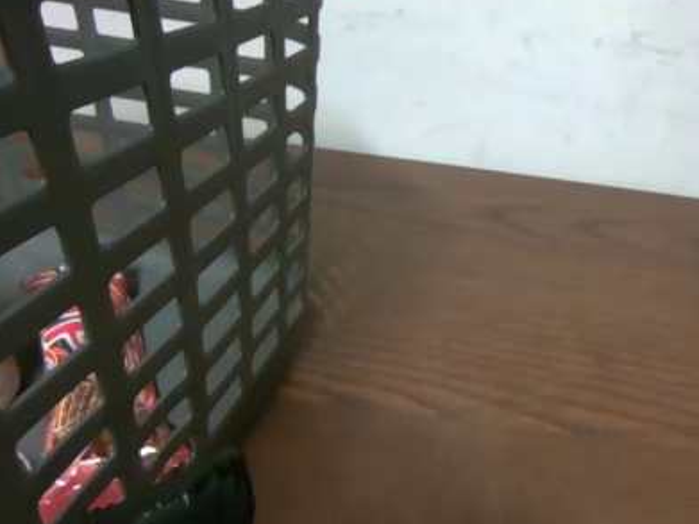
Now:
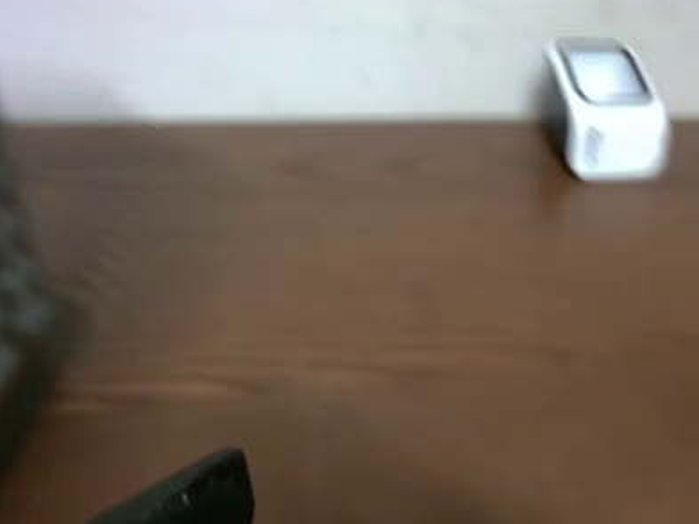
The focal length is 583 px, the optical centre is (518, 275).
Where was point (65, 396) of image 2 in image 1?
[294, 383]
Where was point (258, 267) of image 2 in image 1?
[458, 301]
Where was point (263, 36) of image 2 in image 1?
[490, 95]
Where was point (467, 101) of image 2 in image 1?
[661, 175]
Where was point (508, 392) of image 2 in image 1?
[678, 473]
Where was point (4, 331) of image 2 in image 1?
[278, 322]
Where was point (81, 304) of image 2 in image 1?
[315, 305]
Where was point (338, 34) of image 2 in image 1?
[555, 101]
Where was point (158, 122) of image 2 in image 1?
[387, 156]
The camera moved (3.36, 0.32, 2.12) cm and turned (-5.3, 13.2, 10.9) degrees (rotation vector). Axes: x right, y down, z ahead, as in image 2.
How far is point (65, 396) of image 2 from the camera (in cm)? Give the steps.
In image 1: (294, 383)
Lens distortion: too large to triangulate
Depth ≈ 28.9 cm
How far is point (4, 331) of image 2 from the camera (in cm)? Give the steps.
In image 1: (278, 322)
Lens distortion: too large to triangulate
Depth ≈ 24.4 cm
